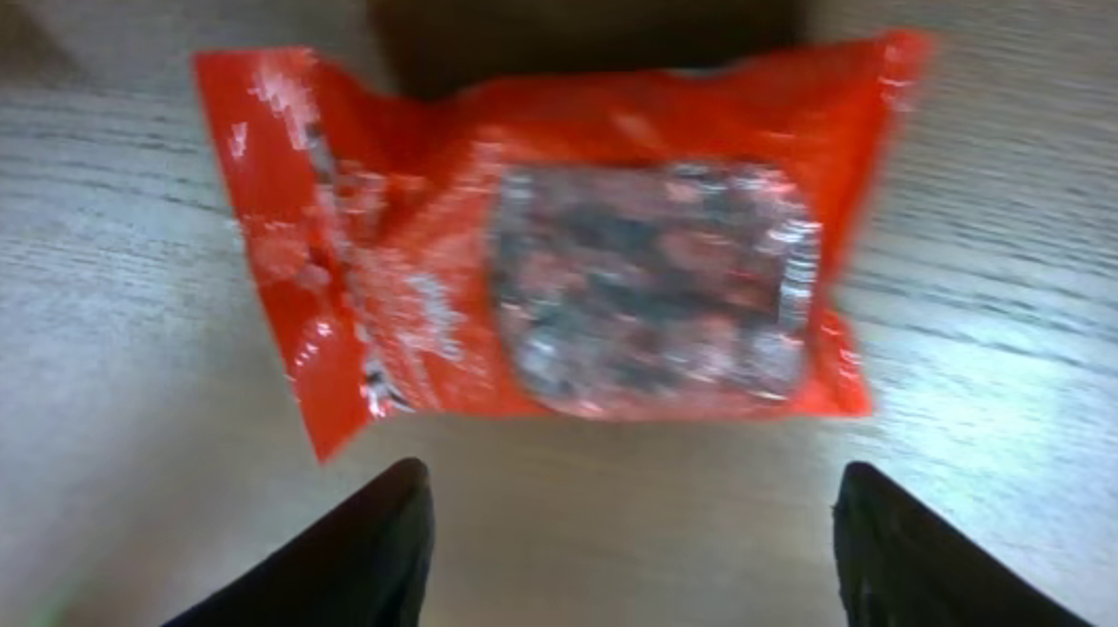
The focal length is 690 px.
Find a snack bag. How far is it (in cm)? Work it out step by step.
Pixel: (548, 245)
Edges: (562, 77), (571, 413)
Span in pixels = sqrt((571 - 562)^2 + (413 - 77)^2) = 336 px
Actual span ≈ 7.3 cm
Depth = focal length * actual span / span in pixels = 690 * 7.3 / 336 = 15.0 cm
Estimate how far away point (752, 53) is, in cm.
16.1
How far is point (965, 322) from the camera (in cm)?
18.7
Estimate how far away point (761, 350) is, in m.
0.140
